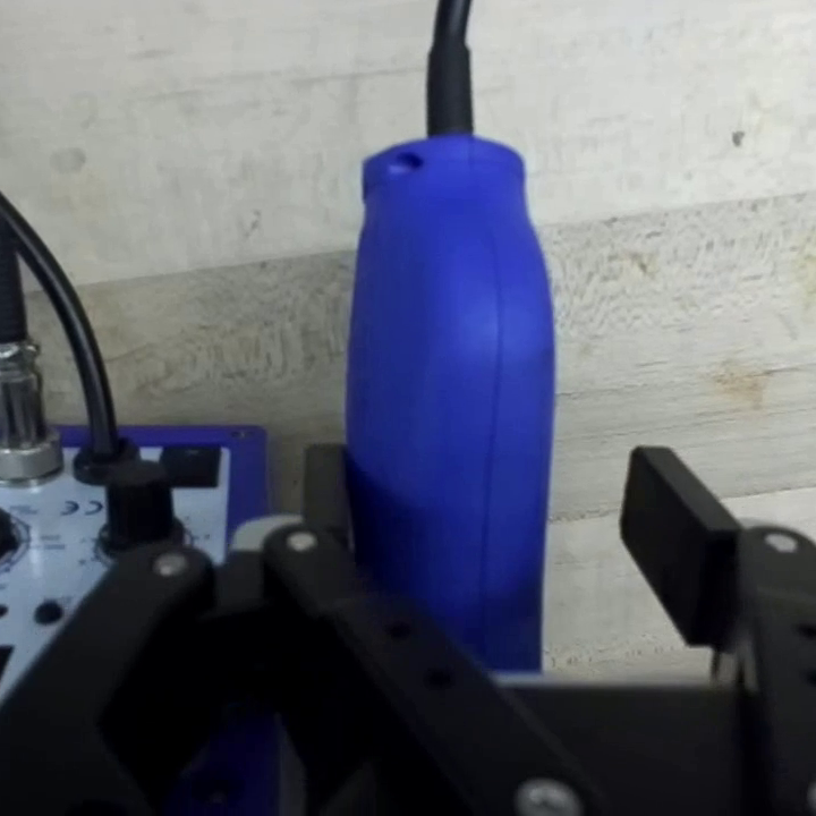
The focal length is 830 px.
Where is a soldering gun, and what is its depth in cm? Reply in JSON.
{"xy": [451, 328], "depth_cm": 14.0}
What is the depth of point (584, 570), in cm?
26.9
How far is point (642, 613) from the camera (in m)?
0.278
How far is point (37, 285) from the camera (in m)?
0.218
